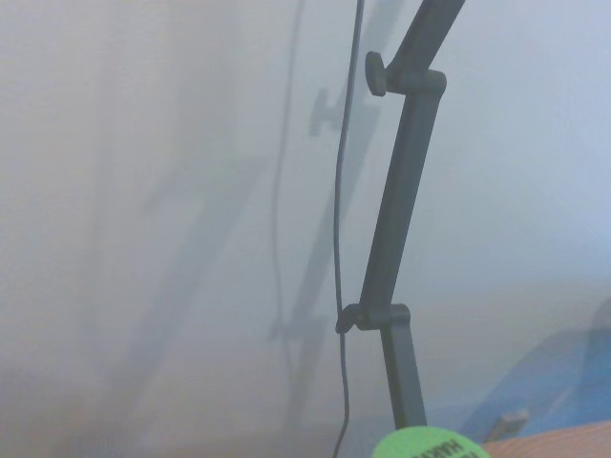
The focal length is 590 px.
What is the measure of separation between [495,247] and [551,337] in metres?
0.253

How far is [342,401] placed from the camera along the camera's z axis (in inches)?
32.70

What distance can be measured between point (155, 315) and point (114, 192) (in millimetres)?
156

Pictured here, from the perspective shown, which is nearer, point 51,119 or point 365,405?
point 51,119

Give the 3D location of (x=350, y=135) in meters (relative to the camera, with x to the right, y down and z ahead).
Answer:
(0.049, -0.100, 0.610)

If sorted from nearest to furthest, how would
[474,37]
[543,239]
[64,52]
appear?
[64,52], [474,37], [543,239]

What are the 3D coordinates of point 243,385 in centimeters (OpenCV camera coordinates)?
(-7.5, 19.3, 74.2)

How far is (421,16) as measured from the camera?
463 mm

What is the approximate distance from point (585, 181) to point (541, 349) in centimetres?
30.5

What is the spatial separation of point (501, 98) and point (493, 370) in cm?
46.3

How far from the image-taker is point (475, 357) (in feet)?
2.941

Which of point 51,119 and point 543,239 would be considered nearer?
point 51,119

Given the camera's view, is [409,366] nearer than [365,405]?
Yes

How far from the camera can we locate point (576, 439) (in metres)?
0.561

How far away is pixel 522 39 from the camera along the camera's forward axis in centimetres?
62.9

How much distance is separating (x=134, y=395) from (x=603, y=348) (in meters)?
0.781

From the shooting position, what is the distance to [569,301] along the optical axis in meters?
0.908

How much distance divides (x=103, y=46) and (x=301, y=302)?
1.194 ft

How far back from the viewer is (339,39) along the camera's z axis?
21.54 inches

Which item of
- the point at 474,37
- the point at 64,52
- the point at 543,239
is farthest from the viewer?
the point at 543,239

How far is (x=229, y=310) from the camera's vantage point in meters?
0.670

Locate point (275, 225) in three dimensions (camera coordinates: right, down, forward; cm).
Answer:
(-3.1, -0.7, 63.1)

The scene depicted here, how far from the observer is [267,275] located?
2.177 ft
